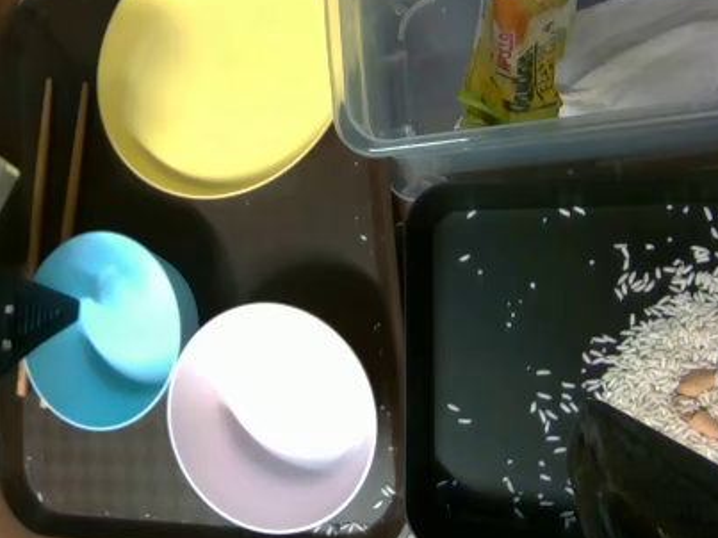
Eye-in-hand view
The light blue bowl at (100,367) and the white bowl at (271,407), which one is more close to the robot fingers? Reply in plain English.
Of the light blue bowl at (100,367) and the white bowl at (271,407), the manipulator's fingertips sit nearer to the white bowl.

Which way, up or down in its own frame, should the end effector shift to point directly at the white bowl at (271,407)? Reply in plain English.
In the gripper's own frame, the vertical direction toward the white bowl at (271,407) is down.

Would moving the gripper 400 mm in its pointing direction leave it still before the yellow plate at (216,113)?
nope

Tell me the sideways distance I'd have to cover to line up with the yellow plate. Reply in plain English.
For the fingers to line up with the yellow plate, the hand should shift 42 mm to the left.

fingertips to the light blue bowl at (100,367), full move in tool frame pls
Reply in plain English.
The TCP reaches the light blue bowl at (100,367) after a tool-frame translation of 122 mm to the left, 174 mm down and 250 mm forward.

